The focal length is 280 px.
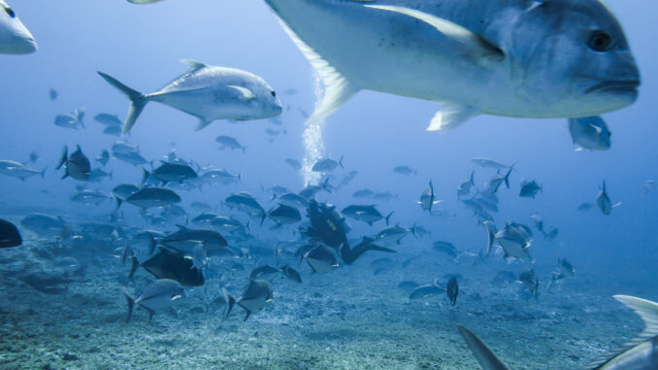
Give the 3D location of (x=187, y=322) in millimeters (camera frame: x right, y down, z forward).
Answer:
(-2655, 2592, 5301)

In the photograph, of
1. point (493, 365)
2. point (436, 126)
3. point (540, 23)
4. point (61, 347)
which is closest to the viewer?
point (540, 23)

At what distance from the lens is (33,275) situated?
5859 mm

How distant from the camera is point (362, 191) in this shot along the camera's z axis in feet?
41.7

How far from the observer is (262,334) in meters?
5.00

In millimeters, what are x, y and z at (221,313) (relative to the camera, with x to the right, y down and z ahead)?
(-2284, 2729, 6004)

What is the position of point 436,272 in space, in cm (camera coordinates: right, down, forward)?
(528, 430, 1388)

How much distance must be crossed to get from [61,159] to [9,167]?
624 cm

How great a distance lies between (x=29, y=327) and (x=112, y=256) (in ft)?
19.1

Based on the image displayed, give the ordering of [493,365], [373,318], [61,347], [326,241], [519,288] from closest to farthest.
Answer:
[493,365]
[61,347]
[373,318]
[326,241]
[519,288]

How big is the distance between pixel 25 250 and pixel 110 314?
4.56 m

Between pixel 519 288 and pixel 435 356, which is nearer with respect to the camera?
pixel 435 356

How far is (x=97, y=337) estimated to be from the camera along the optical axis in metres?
4.16

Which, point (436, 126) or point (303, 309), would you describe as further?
point (303, 309)

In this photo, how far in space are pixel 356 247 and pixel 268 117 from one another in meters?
5.63

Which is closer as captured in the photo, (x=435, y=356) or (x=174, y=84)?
(x=174, y=84)

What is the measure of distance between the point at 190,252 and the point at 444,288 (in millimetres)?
4720

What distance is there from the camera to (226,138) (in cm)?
1174

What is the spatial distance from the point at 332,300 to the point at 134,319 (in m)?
4.29

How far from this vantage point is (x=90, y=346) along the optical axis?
3859mm

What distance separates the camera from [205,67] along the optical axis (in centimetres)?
265

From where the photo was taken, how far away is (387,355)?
13.0 ft

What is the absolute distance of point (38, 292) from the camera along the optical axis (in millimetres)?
5465
